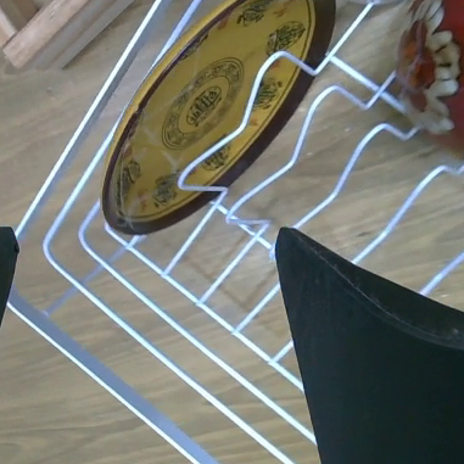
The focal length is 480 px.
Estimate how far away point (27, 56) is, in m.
0.28
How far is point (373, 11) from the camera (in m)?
0.27
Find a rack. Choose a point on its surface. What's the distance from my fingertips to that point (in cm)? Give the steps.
Where the fingertips would meet: pixel (144, 237), depth ≈ 14.9 cm
Rack: pixel (352, 177), depth ≈ 28.9 cm
Forward = object depth − fingertip depth = 28.9 − 14.9 = 14.0 cm
Right of the fingertips ≈ 12.0 cm
Down from the fingertips ≈ -1.9 cm
Distance = √(forward² + right² + down²) = √(14.0² + 12.0² + (-1.9)²) = 18.5 cm
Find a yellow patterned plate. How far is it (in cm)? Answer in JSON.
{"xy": [190, 104], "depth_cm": 22.6}
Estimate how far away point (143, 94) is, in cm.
17.0
